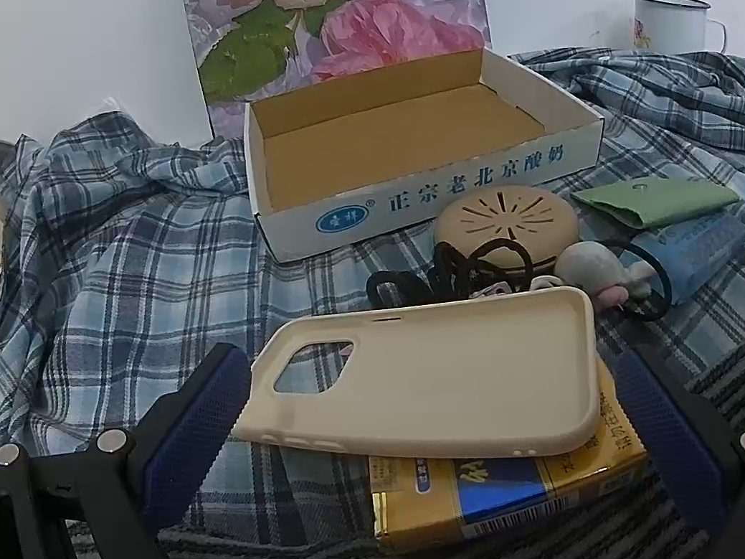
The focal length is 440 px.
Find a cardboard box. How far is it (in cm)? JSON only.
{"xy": [352, 158], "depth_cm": 33.9}
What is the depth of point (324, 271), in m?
0.249
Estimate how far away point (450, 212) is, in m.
0.255
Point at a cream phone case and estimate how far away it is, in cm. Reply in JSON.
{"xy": [495, 374], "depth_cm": 14.2}
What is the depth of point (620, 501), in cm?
11.5
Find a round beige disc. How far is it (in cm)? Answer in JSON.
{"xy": [539, 219], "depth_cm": 23.9}
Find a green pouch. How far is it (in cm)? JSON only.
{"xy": [647, 203], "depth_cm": 21.8}
